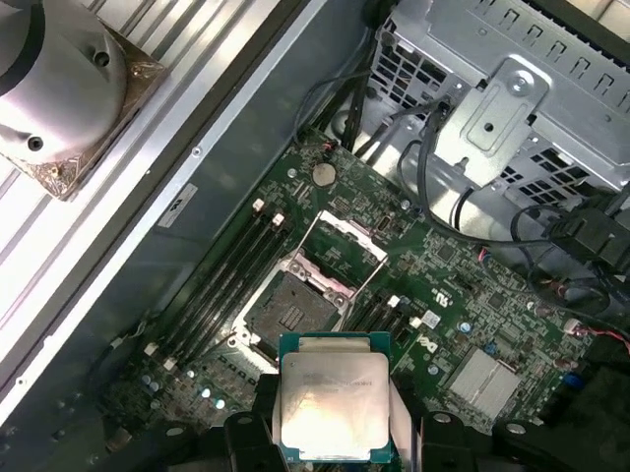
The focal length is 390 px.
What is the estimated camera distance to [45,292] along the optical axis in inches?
14.19

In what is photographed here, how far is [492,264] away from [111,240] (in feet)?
0.946

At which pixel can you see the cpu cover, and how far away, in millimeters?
(342, 248), 333 millimeters

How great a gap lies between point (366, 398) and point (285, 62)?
0.168 meters

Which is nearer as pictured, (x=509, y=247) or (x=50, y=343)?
(x=50, y=343)

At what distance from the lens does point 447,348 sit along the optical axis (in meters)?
0.326

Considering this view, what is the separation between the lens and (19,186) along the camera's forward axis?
0.370 meters

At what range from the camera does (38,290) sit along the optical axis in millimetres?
361

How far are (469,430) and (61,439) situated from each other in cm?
25.4

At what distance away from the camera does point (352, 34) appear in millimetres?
303

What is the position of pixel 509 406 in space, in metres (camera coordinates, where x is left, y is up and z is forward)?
(-0.164, -0.138, 0.322)

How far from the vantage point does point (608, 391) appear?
10.92 inches

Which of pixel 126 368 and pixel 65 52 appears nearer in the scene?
pixel 65 52

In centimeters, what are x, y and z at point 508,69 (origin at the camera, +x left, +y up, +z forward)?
(-13.0, 11.4, 25.7)

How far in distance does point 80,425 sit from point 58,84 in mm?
251

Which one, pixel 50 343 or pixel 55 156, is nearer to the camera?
pixel 50 343

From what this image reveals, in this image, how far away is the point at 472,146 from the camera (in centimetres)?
25.4

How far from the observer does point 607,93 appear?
0.835 feet
